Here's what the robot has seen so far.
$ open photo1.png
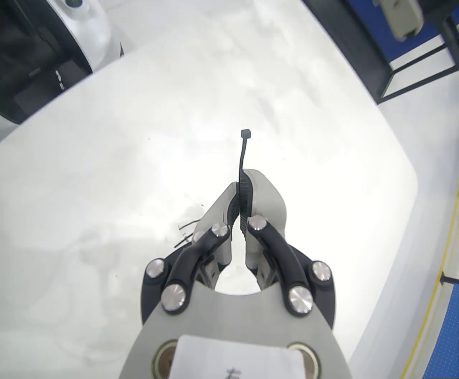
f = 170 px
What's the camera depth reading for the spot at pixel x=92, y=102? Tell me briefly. Roughly 7.3 in.
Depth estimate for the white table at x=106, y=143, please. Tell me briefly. 7.3 in or so.
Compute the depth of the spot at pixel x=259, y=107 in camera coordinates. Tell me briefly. The spot at pixel x=259, y=107 sits about 10.4 in away.
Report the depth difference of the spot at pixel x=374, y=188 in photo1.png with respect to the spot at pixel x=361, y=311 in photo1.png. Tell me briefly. 2.1 in more distance.
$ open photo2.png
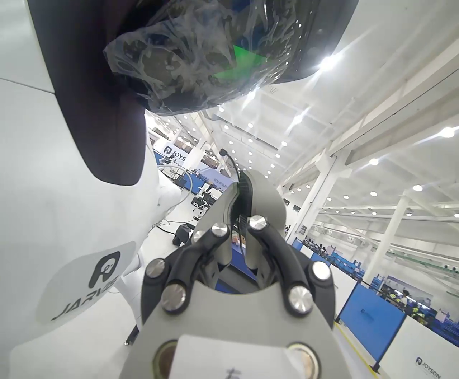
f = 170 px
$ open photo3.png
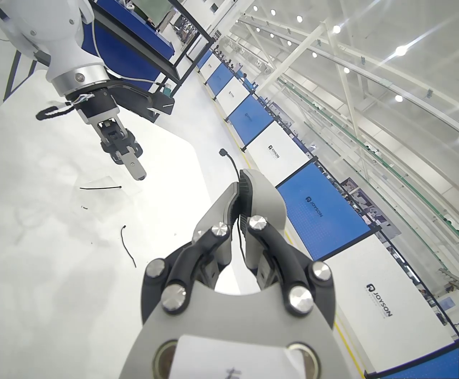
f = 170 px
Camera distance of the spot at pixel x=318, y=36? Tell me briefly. That's 173.6 in.
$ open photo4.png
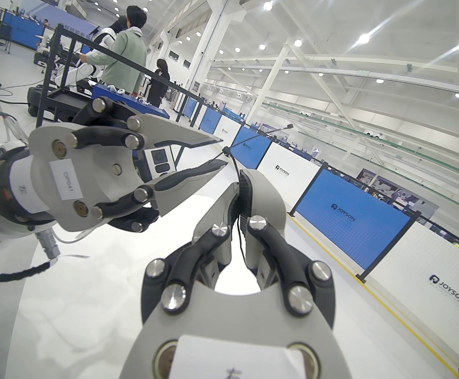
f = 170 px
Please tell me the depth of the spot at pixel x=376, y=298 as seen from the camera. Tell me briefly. Roughly 81.9 in.
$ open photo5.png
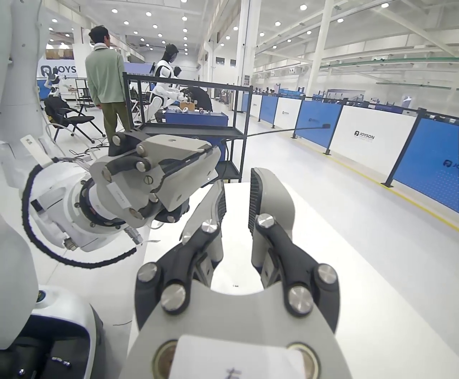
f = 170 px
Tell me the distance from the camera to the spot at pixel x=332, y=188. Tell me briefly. Estimated at 98.8 in.
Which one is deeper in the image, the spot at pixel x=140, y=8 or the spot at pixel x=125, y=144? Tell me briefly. The spot at pixel x=140, y=8 is the more distant one.
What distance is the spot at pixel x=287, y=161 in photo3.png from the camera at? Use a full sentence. The camera is 139.0 in from the spot at pixel x=287, y=161 in photo3.png.
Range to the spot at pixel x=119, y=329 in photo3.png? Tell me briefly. About 9.9 in.
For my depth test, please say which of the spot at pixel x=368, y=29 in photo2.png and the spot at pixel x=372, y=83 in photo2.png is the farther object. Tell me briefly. Probably the spot at pixel x=372, y=83 in photo2.png.
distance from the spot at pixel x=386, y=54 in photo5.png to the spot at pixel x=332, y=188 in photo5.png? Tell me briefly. Close to 195.1 in.
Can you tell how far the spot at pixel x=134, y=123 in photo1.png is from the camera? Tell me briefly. I'd estimate 7.8 in.
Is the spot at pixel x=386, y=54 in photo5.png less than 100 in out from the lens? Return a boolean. false
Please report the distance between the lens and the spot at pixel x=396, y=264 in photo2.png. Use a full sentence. The camera is 182.8 in from the spot at pixel x=396, y=264 in photo2.png.
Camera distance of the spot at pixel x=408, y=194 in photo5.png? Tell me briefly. Estimated at 96.8 in.
